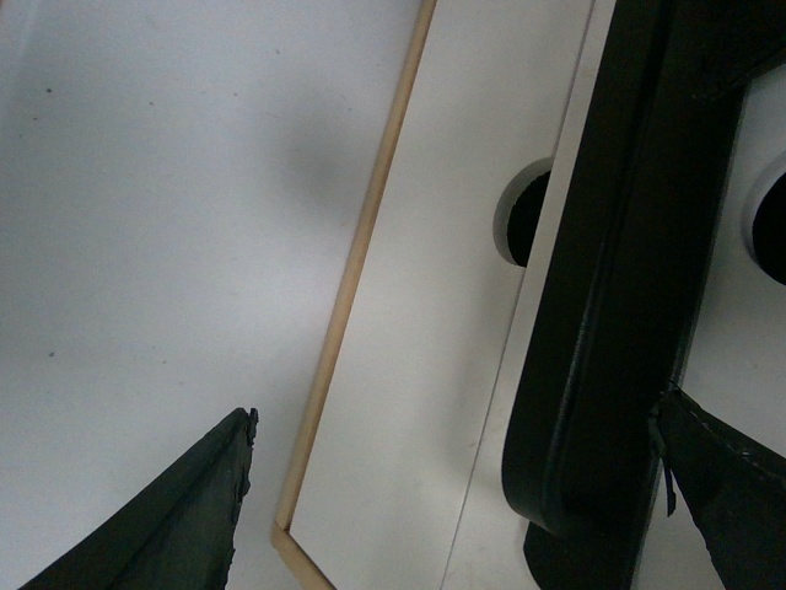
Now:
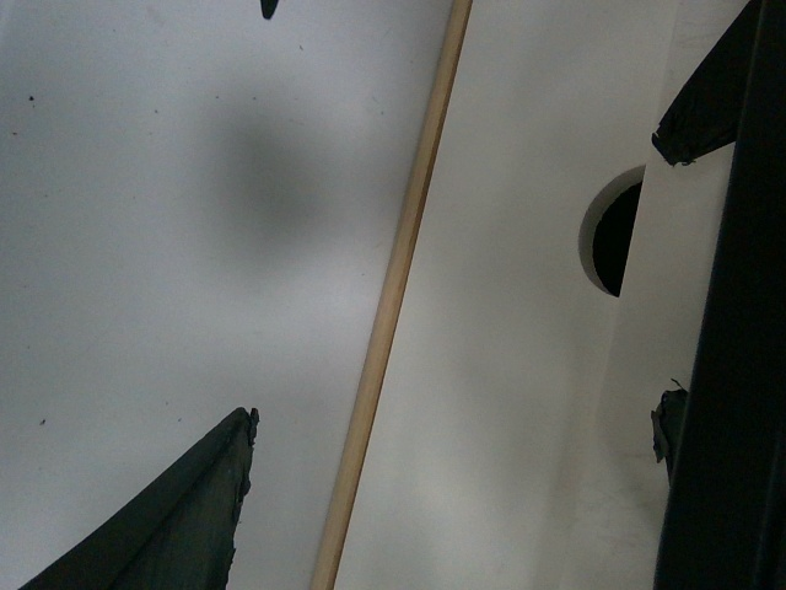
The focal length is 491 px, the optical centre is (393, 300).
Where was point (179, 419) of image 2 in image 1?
[164, 366]
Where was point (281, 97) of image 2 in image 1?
[259, 94]
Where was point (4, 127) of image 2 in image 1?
[23, 113]
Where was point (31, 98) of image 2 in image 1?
[49, 90]
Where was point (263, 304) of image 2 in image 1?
[239, 271]
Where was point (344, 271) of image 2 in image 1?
[312, 246]
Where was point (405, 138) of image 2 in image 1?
[371, 132]
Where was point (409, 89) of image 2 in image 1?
[375, 89]
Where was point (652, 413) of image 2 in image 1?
on the gripper
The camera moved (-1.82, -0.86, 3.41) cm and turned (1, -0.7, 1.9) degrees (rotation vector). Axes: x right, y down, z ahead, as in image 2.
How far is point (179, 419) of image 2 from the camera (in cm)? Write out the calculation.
Match in image 1: (164, 366)
Lens distortion: small
Corrected for the turn = (164, 366) rotated by (-1, 0.7, -1.9) degrees = (173, 382)
Parallax in y = 382 - 419 = -37 px
Pixels from centre = 382 - 300 = 82 px
Depth = (focal length * move down - pixels from centre * move ahead) / parallax = (491 * (-0.86) - 82 * 3.41) / (-37) = (-422.26 - 279.62) / (-37) = -701.88 / (-37) = 19.0 cm
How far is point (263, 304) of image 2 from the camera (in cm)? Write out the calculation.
Match in image 1: (239, 271)
Lens distortion: small
Corrected for the turn = (239, 271) rotated by (-1, 0.7, -1.9) degrees = (245, 285)
Parallax in y = 285 - 304 = -19 px
Pixels from centre = 285 - 300 = -15 px
Depth = (focal length * move down - pixels from centre * move ahead) / parallax = (491 * (-0.86) - (-15) * 3.41) / (-19) = (-422.26 - (-51.15)) / (-19) = -371.11 / (-19) = 19.5 cm
